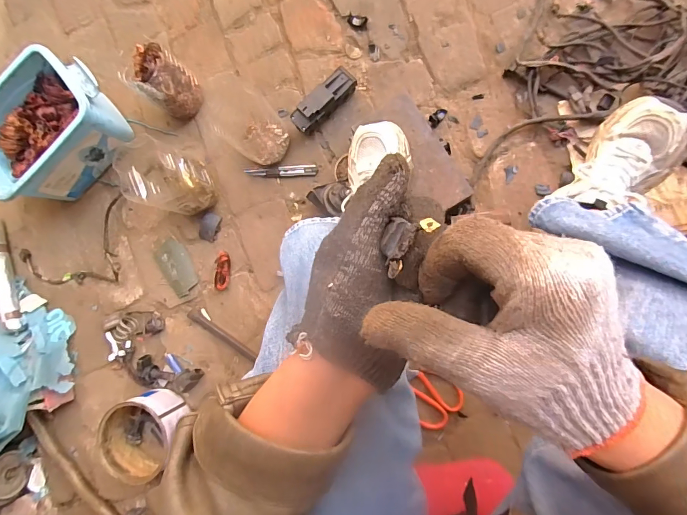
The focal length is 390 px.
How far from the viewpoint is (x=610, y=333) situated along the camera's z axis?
0.164 metres

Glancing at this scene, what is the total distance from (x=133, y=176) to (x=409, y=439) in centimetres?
63.6

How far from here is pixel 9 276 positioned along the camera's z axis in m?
0.880

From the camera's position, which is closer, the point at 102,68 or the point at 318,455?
the point at 318,455

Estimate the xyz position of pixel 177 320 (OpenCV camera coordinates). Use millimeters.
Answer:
(-354, 133, 839)

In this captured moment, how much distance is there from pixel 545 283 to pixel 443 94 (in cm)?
67.4

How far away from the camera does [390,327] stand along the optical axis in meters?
0.162

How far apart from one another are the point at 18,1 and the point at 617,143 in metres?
1.281

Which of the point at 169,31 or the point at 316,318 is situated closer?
the point at 316,318

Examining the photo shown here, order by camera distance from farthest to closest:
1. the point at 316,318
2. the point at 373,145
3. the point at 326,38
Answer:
1. the point at 326,38
2. the point at 373,145
3. the point at 316,318

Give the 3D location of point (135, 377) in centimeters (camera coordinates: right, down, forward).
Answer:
(-44.7, 25.8, 84.3)

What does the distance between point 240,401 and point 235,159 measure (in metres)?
0.644

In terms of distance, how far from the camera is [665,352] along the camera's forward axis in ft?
0.919

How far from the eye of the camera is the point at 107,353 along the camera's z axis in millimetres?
860

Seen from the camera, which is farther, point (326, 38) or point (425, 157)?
point (326, 38)

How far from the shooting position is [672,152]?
54.6cm

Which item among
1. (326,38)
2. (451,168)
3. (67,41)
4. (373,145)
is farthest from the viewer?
(67,41)

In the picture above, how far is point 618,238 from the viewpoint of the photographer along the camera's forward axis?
379 mm

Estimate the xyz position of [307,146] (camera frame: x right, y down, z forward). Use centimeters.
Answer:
(-7.2, -22.3, 78.9)

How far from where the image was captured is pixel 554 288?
0.508 ft

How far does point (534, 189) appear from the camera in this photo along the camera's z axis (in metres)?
0.701

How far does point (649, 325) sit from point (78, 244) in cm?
101.2

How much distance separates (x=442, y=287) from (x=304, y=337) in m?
0.074
